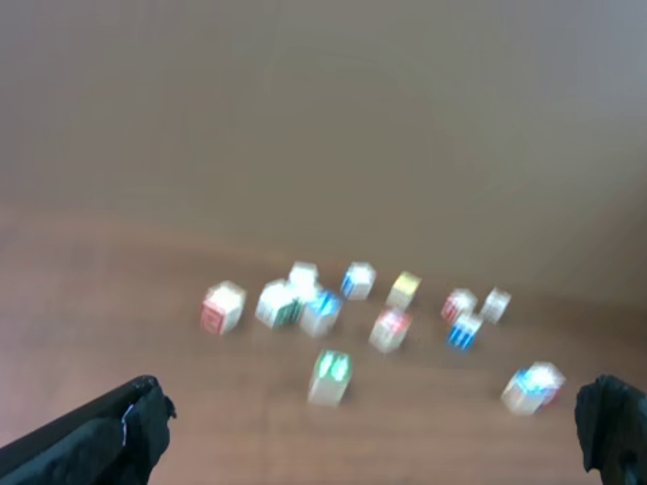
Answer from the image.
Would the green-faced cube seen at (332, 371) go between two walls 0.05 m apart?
yes
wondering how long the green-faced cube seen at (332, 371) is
0.050 m
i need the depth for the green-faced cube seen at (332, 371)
0.409 m
